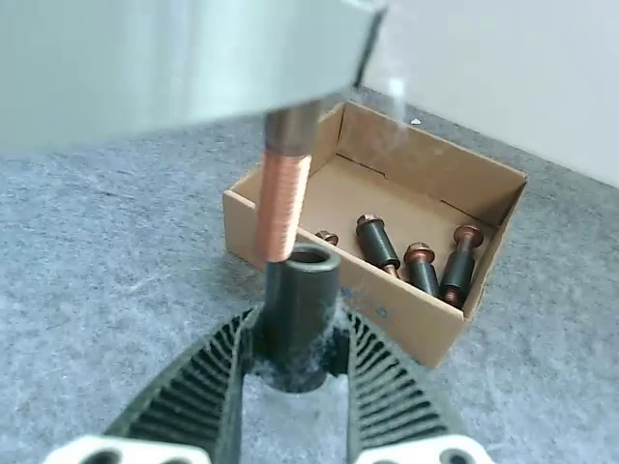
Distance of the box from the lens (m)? 0.369
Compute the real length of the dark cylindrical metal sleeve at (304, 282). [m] 0.039
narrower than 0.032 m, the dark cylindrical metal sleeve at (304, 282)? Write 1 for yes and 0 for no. 1
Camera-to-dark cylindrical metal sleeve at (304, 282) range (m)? 0.105
